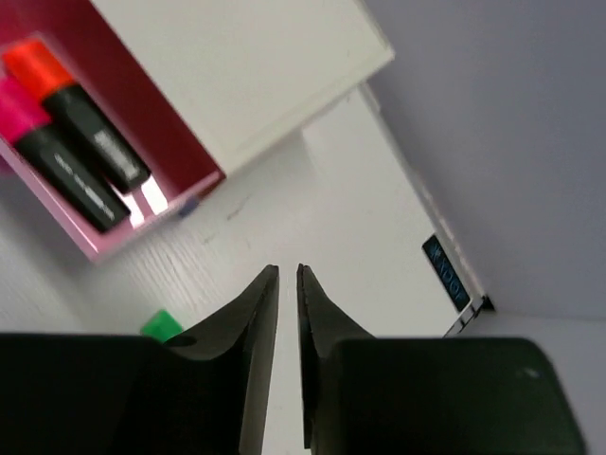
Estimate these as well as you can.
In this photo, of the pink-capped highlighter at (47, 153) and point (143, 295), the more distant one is point (143, 295).
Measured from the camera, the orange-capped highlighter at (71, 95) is 229 mm away.
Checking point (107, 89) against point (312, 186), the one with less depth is point (107, 89).
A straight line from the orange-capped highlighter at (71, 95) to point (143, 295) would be 171 mm long.
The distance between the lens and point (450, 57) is 392 mm.
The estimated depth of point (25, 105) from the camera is 218 mm.
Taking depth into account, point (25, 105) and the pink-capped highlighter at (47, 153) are 32 mm apart.
